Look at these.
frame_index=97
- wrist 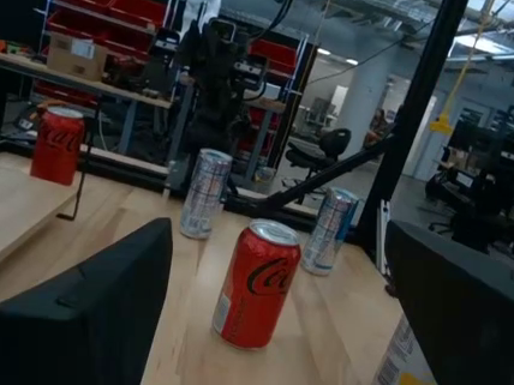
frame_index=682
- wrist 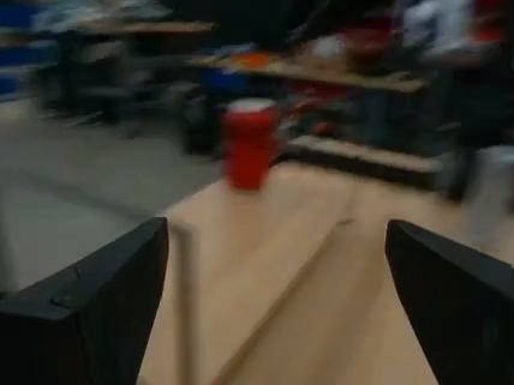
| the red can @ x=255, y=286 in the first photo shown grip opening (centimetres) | 6.0 |
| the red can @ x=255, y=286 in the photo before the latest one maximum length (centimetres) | 13.0 |
